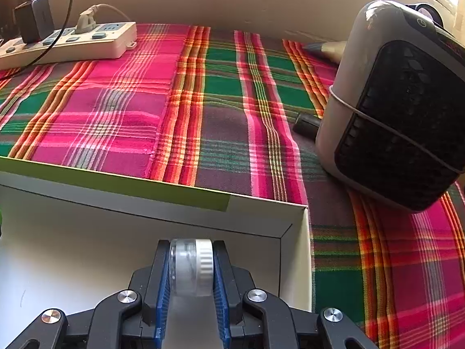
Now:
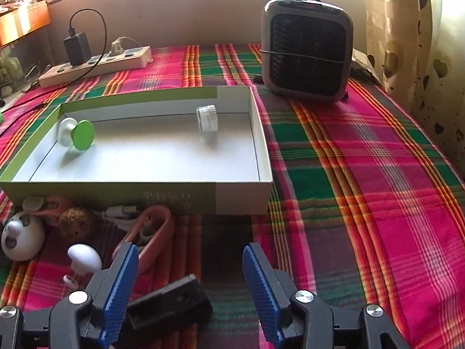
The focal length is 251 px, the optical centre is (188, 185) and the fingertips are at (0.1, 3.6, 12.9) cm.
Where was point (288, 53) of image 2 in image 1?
[383, 125]
